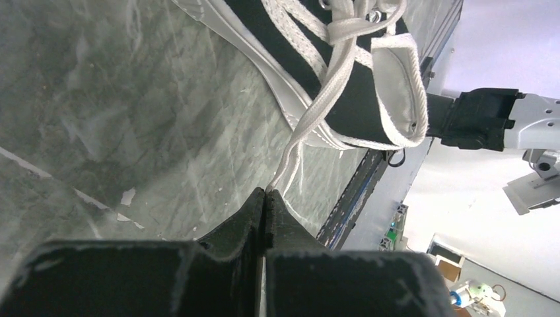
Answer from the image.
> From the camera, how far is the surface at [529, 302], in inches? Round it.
82 inches
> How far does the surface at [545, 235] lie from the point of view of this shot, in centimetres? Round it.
147 centimetres
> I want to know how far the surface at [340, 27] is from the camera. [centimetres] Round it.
11 centimetres
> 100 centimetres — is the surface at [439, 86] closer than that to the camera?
Yes
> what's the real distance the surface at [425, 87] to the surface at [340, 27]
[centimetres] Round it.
49 centimetres
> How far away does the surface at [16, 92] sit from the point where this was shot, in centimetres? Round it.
9 centimetres
